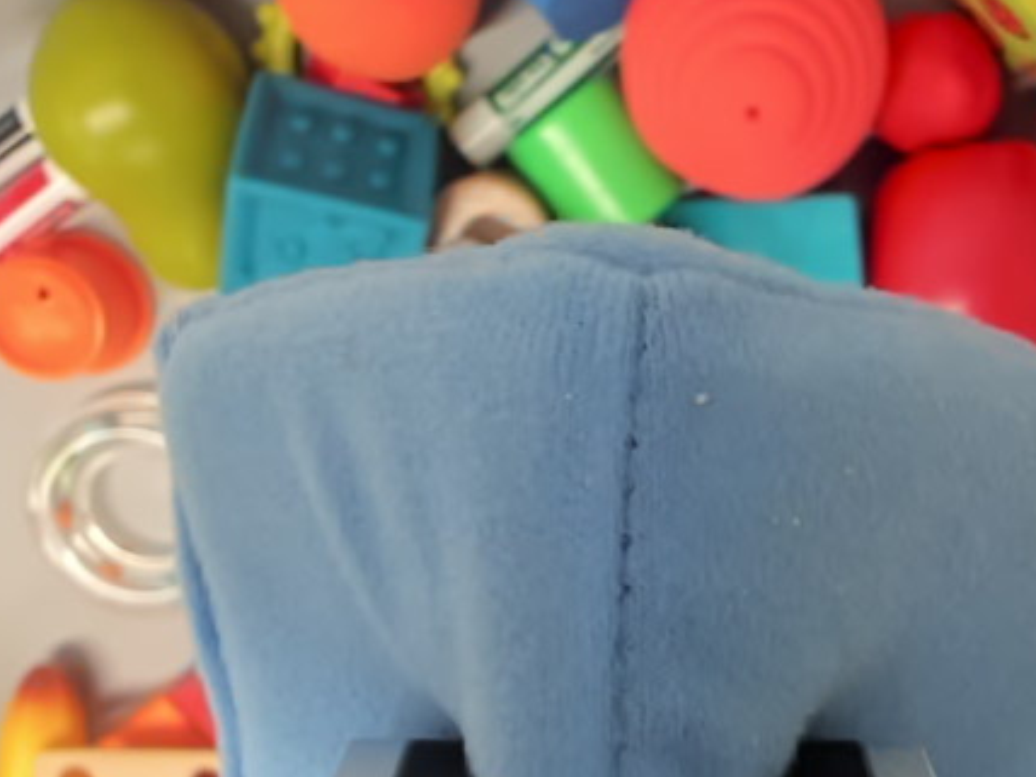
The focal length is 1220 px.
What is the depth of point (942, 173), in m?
0.378
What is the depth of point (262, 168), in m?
0.349
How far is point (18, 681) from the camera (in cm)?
48.5
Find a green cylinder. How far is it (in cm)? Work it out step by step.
Location: (582, 153)
Edges: (549, 203), (638, 136)
Span in pixels = sqrt((638 - 549)**2 + (203 - 136)**2) = 111 px
True span ~ 3.6 cm
Depth = focal length * true span / span in pixels = 1220 * 3.6 / 111 = 39.6 cm
